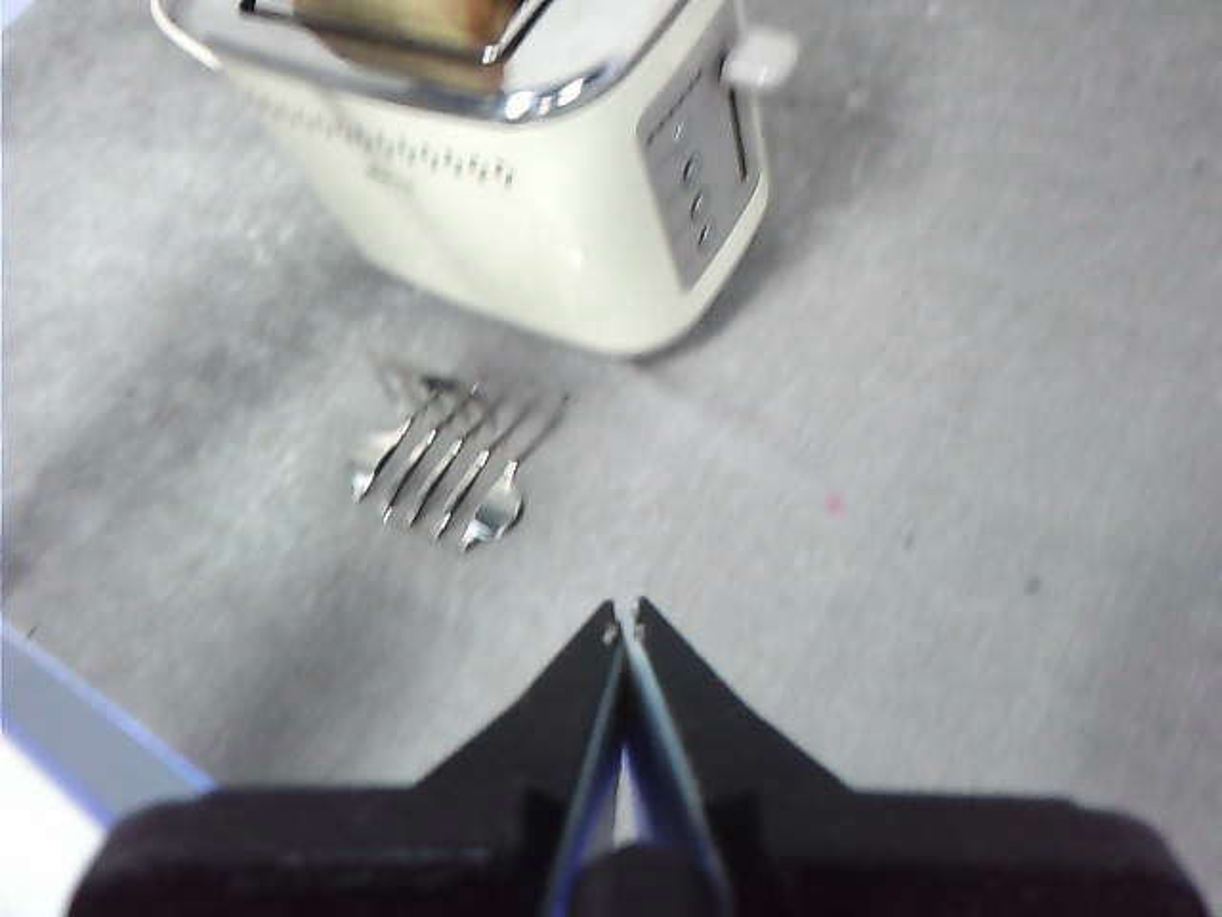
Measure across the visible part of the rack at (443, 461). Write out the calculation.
Real size ≈ 9.1 cm
Edge pixels: (433, 533), (471, 381)
Size in pixels = √((471 − 433)² + (533 − 381)²) = 157 px
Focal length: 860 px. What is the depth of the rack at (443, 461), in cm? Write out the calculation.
Distance from the camera = focal length × real size / size in pixels = 860 × 9.1 / 157 = 49.8 cm
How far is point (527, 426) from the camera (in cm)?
47.0
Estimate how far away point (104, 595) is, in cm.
48.6
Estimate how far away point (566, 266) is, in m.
0.395
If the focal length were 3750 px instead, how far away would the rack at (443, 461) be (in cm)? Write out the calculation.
Distance from the camera = focal length × real size / size in pixels = 3750 × 9.1 / 157 = 217.4 cm
